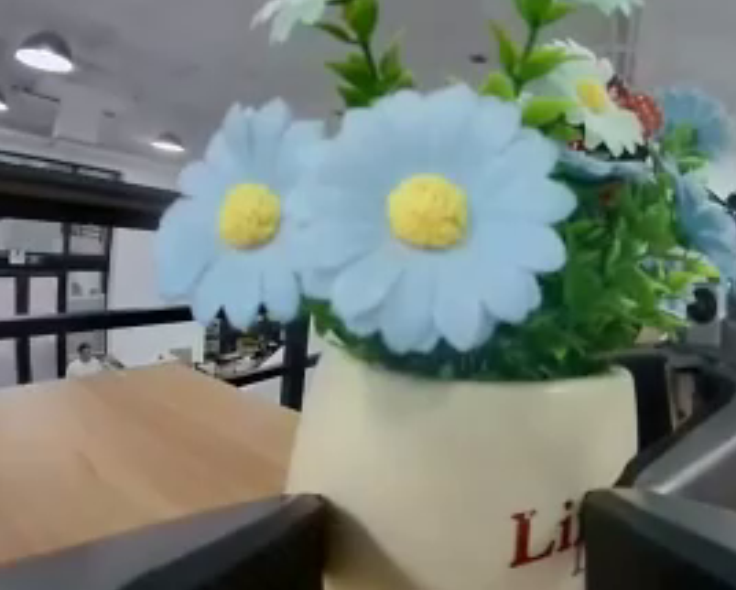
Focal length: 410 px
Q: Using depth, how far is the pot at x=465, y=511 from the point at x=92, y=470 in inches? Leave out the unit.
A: 13.9
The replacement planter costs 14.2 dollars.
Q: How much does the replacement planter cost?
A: The replacement planter costs 14.2 dollars.
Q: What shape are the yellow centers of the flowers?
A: They are round.
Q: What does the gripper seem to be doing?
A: Grasping a flower pot
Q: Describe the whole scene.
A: A cream pot holding artificial-looking blue and white daisies with green leaves sits between two dark gripper jaws. A wooden surface is to the left, and behind it is an indoor space with black frames, ceiling lamps and a person in the distance.
